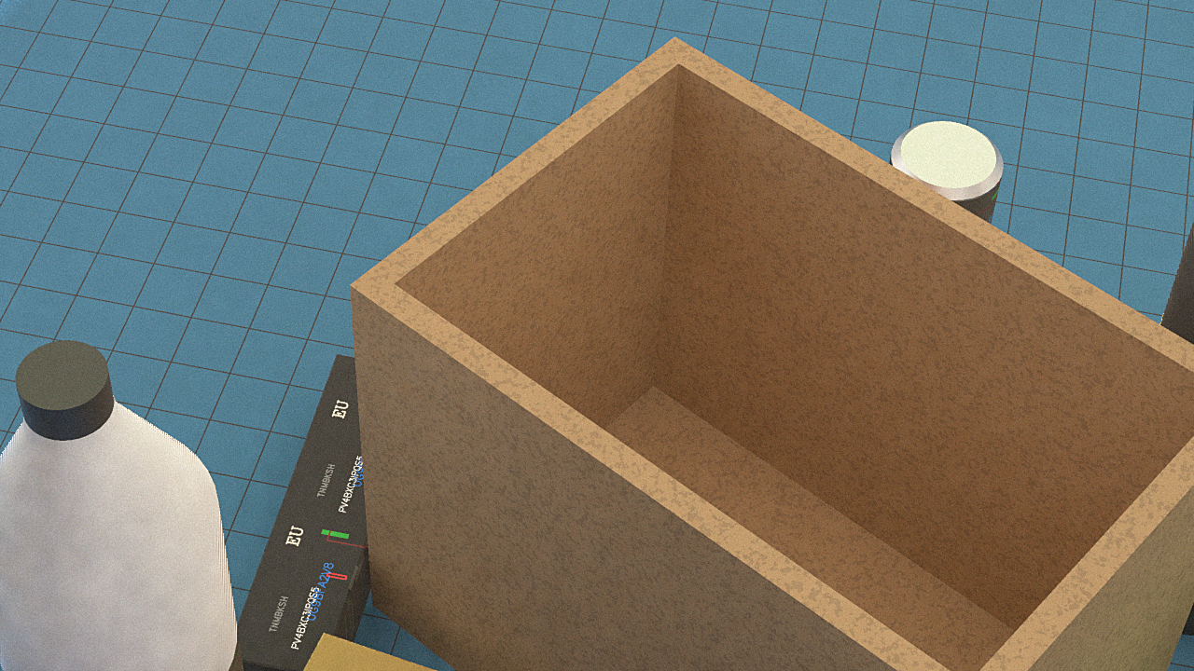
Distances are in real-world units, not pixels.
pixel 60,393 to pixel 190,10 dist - 63 centimeters
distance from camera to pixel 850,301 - 102 centimeters
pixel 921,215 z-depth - 96 centimeters
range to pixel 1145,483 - 96 centimeters
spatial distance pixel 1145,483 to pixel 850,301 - 15 centimeters
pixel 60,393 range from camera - 76 centimeters
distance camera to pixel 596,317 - 108 centimeters
